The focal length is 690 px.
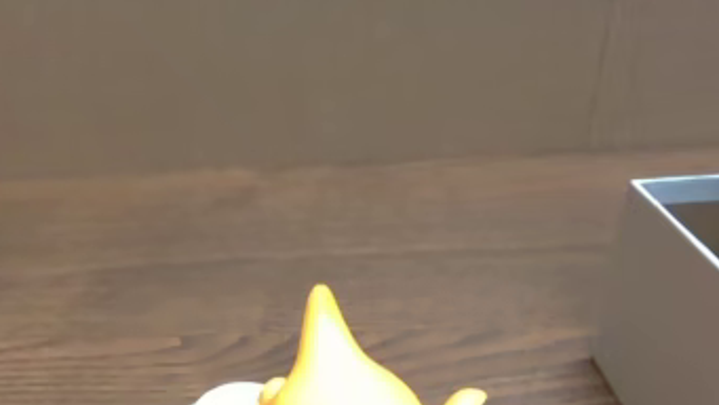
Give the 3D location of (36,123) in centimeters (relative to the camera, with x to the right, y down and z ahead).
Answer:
(-28.7, -7.2, 58.1)

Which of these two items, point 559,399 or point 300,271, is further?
point 300,271

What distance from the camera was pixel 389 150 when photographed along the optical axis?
24.52 inches

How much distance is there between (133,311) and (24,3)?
0.292m

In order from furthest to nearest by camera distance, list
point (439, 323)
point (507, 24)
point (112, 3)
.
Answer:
point (507, 24) → point (112, 3) → point (439, 323)

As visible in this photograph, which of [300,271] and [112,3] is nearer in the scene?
[300,271]

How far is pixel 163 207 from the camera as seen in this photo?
54.9cm

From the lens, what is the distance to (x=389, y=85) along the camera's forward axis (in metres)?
0.596

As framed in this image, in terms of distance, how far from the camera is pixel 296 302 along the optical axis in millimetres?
427

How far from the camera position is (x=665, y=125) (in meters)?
0.635

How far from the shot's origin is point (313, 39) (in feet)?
1.879

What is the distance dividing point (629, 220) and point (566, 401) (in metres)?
0.094

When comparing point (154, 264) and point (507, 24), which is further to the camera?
point (507, 24)

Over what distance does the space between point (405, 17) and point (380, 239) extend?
0.189 meters

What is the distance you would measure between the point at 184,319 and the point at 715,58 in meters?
0.479

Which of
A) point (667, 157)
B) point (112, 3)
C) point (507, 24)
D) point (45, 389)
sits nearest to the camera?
point (45, 389)

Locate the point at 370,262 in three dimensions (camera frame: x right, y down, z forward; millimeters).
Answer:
(5, 41, 472)

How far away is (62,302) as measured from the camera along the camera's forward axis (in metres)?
0.424

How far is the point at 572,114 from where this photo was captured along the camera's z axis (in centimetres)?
62.3

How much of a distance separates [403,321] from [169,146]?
0.300 metres

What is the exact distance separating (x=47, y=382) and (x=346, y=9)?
1.204 feet

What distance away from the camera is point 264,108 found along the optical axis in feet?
1.953

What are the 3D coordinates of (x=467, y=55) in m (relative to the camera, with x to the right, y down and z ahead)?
(0.084, -0.119, 0.592)
